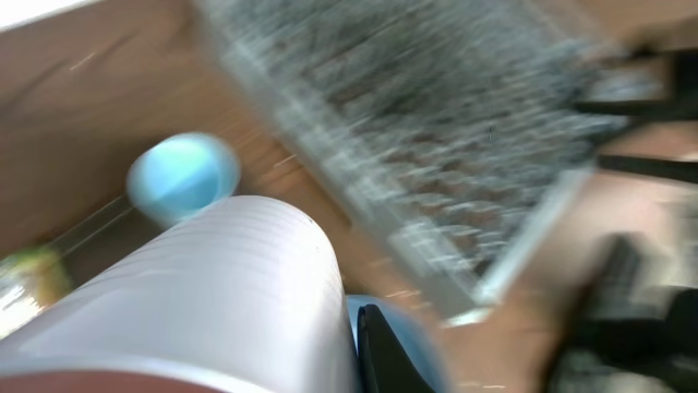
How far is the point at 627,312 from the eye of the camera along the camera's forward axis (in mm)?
495

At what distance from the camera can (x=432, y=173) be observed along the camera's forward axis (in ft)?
1.63

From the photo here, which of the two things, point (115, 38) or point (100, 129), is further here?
point (115, 38)

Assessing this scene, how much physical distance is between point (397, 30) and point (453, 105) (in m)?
0.16

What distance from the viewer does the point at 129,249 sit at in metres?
0.35

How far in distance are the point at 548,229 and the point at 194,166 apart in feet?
1.64

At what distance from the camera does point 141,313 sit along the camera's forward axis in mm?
61

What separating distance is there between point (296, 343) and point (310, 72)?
0.47m

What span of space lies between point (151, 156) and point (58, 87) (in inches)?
7.57

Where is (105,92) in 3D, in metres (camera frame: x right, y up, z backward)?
(-0.288, 0.122, -0.410)

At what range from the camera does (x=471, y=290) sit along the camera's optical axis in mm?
345

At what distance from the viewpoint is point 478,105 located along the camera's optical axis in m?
0.57

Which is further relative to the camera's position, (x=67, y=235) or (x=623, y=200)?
(x=623, y=200)

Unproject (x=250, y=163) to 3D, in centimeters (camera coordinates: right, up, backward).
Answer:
(-12.3, 4.1, -43.1)

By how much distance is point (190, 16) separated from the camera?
48.7 centimetres

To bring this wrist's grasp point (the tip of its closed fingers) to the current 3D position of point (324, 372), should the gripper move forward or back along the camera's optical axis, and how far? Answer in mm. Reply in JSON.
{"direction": "back", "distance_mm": 35}

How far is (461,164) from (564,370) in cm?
29.5

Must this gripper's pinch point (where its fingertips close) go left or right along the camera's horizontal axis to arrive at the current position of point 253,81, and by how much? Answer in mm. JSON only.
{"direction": "left", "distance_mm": 108}

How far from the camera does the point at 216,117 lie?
0.44 m

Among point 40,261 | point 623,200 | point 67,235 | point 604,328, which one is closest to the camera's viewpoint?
point 40,261

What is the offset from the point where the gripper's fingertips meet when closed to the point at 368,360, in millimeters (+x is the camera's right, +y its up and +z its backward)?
(4, 4, 30)

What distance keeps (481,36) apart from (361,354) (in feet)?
2.27

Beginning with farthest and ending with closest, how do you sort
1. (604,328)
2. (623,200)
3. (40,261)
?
(623,200) → (604,328) → (40,261)

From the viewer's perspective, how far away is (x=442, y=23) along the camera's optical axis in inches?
24.38

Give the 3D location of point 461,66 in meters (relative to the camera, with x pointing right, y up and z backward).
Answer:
(0.185, 0.221, -0.594)

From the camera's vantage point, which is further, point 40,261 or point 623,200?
point 623,200

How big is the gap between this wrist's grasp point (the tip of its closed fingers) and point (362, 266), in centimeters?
33.3
